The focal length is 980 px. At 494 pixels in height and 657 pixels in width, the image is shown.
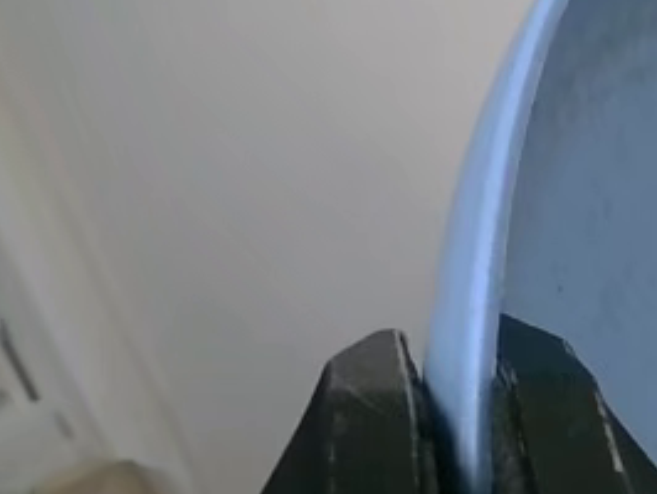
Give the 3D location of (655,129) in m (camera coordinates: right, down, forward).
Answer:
(0.047, -0.017, 0.140)

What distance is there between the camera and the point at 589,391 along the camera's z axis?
2.91 inches

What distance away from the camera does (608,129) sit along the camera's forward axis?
13.2 centimetres

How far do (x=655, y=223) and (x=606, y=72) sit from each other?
22 mm

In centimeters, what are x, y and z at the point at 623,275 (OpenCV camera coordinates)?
(3.9, 0.4, 12.9)

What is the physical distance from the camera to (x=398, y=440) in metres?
0.070

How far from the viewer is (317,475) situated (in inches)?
2.73

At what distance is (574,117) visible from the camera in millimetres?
128

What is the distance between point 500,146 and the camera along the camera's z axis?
0.087m

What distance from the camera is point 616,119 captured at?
0.439 feet

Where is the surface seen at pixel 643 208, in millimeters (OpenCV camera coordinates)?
(44, -5, 135)

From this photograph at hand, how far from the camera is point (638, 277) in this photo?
0.428 ft

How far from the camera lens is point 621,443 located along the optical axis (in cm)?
7.0
